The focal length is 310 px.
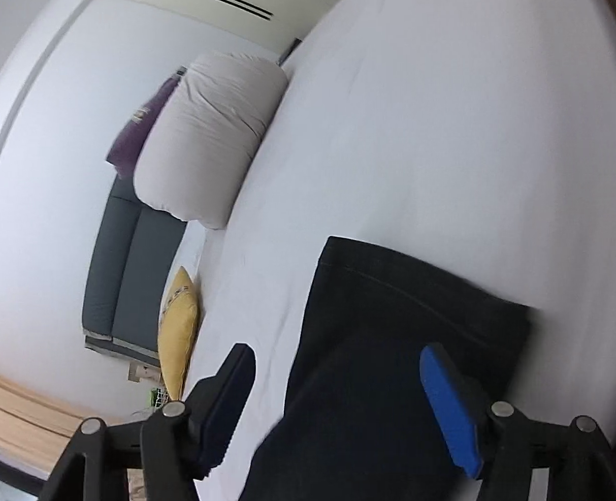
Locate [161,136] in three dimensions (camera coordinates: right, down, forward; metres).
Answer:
(-0.510, -0.390, 0.922)

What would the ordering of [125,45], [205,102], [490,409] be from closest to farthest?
1. [490,409]
2. [205,102]
3. [125,45]

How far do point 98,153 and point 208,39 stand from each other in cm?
127.7

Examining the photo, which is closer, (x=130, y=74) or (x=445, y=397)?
(x=445, y=397)

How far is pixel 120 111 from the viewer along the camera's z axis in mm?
1842

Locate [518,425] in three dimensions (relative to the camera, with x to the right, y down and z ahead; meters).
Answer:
(0.053, 0.045, 0.055)

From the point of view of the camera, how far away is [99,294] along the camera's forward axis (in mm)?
1798

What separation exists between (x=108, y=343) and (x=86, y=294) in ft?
1.259

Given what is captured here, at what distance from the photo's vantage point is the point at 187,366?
1.063 meters

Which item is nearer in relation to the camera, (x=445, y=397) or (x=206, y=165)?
(x=445, y=397)

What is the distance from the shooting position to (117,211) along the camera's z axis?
6.084 feet

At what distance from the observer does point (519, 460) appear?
4.4 cm

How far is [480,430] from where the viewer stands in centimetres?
5.9

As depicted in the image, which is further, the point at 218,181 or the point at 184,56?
the point at 184,56

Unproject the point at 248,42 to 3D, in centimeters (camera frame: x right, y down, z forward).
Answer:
(-55.1, -178.0, 216.1)

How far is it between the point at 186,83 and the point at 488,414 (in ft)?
3.839

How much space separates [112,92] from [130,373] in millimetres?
2144

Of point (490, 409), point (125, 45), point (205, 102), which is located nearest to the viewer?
point (490, 409)

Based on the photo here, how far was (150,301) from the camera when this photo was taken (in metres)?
1.953

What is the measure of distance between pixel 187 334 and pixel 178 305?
0.149 meters

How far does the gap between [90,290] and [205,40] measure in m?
2.143

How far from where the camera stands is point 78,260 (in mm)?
1771

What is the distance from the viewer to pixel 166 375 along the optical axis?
1.055 m
